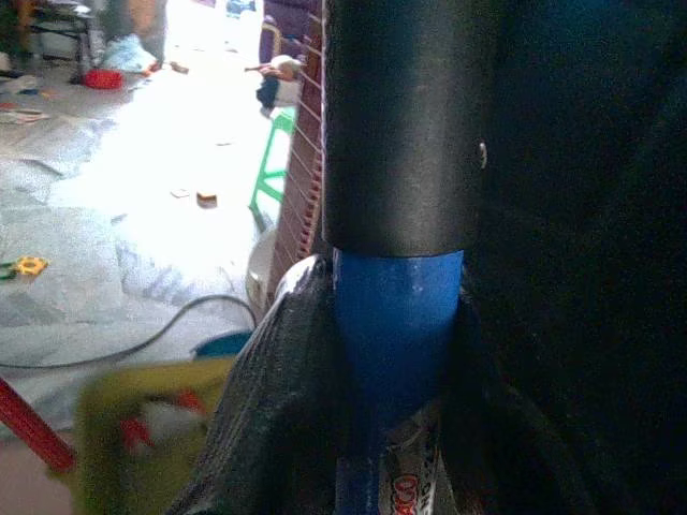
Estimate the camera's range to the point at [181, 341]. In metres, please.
1.063

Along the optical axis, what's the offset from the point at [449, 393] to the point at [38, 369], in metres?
0.839

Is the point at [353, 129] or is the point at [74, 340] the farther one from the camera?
point at [74, 340]

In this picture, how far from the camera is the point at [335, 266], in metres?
0.071

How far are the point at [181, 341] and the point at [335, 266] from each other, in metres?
1.091

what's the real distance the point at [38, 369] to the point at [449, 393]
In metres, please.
1.094

